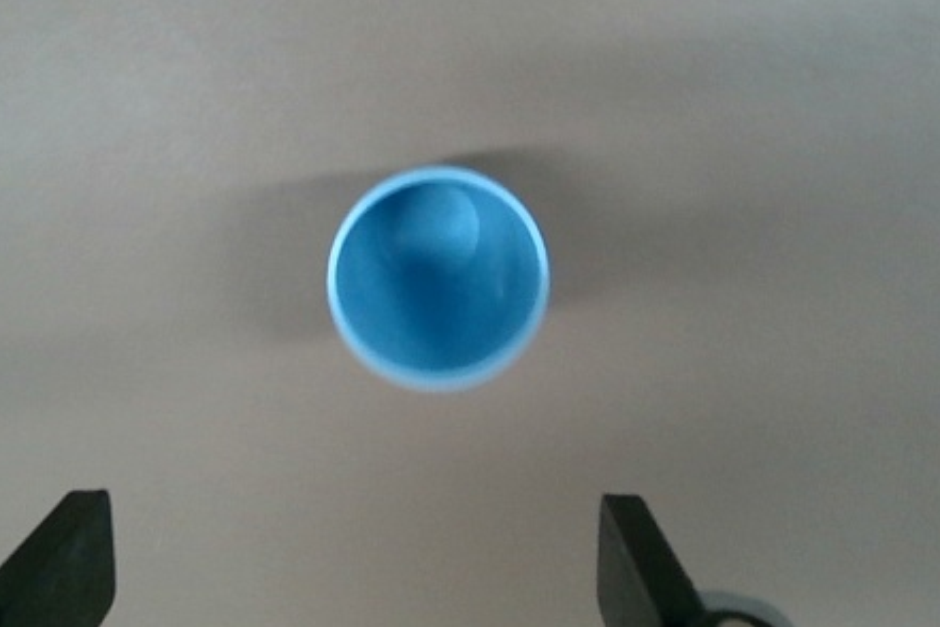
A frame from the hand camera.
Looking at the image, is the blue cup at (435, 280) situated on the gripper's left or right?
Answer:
Right
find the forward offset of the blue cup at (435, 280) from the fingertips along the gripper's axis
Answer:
Around 0.226 m
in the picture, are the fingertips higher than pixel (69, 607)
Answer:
Yes
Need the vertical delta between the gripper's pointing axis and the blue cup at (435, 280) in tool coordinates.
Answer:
0.019 m up
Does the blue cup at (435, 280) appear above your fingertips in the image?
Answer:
Yes
